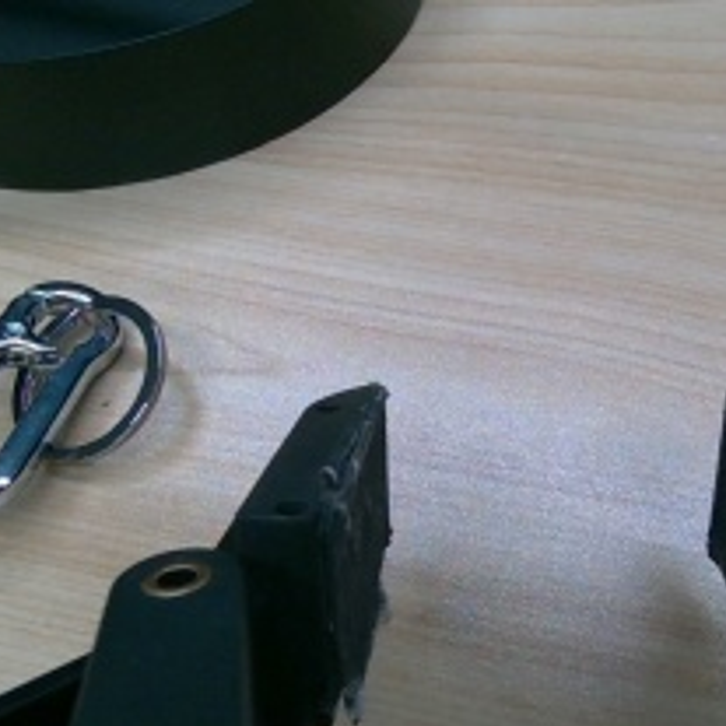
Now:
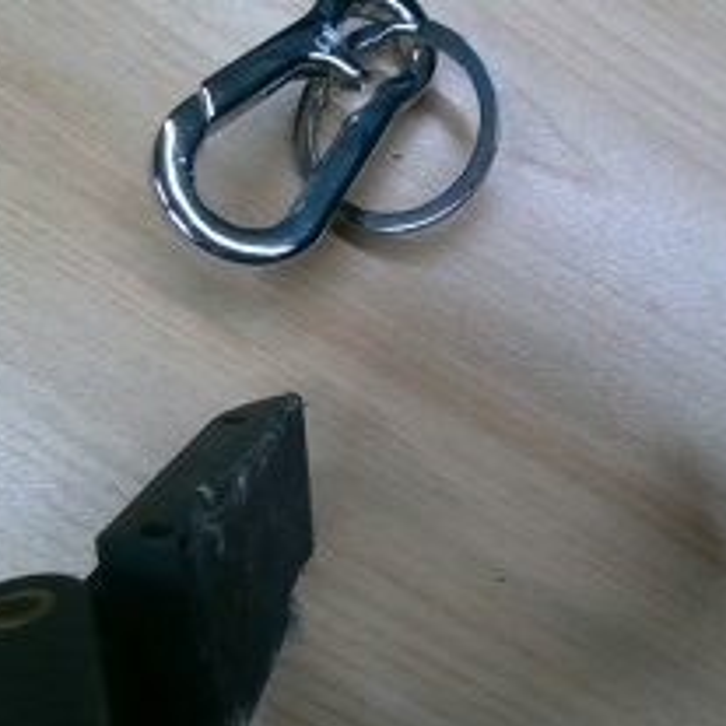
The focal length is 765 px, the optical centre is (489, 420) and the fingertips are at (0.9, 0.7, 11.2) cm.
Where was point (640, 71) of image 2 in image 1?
[297, 283]
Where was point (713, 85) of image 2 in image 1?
[360, 274]
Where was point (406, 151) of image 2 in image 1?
[113, 398]
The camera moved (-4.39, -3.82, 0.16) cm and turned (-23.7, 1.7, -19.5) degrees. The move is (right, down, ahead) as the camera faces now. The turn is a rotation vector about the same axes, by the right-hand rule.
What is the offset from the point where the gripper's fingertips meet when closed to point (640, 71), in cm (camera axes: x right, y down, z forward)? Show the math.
Match in image 1: (297, 283)
Lens distortion: small
Without the rotation = (297, 283) rotated by (23.7, -1.7, 19.5) degrees = (361, -169)
Parallax in x = 361 − 640 = -279 px
Pixels from centre = 361 − 489 = -128 px
Depth = (focal length × move right − pixels from centre × move ahead) ÷ parallax = (765 × (-4.39) − (-128) × 0.16) ÷ (-279) = (-3358.35 − (-20.48)) ÷ (-279) = -3337.87 ÷ (-279) = 12.0 cm
Right of the camera = (x − centre x) × depth ÷ focal length = (640 − 489) × 12.0 ÷ 765 = 2.4 cm
Down from the camera = (y − centre y) × depth ÷ focal length = (71 − 420) × 12.0 ÷ 765 = -5.5 cm
From the fingertips = (right, down, depth) − fingertips = (2.4, -5.5, 12.0) − (0.9, 0.7, 11.2) = (1.5, -6.2, 0.8) cm
If I closed now, would that point be between the fingertips? no
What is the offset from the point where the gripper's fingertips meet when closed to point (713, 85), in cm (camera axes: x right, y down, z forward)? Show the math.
Match in image 1: (360, 274)
Lens distortion: small
Without the rotation = (360, 274) rotated by (23.7, -1.7, 19.5) degrees = (438, -152)
Parallax in x = 438 − 713 = -275 px
Pixels from centre = 438 − 489 = -51 px
Depth = (focal length × move right − pixels from centre × move ahead) ÷ parallax = (765 × (-4.39) − (-51) × 0.16) ÷ (-275) = (-3358.35 − (-8.16)) ÷ (-275) = -3350.19 ÷ (-275) = 12.2 cm
Right of the camera = (x − centre x) × depth ÷ focal length = (713 − 489) × 12.2 ÷ 765 = 3.6 cm
Down from the camera = (y − centre y) × depth ÷ focal length = (85 − 420) × 12.2 ÷ 765 = -5.3 cm
From the fingertips = (right, down, depth) − fingertips = (3.6, -5.3, 12.2) − (0.9, 0.7, 11.2) = (2.7, -6.0, 1.0) cm
If I closed now, would that point be between the fingertips? no
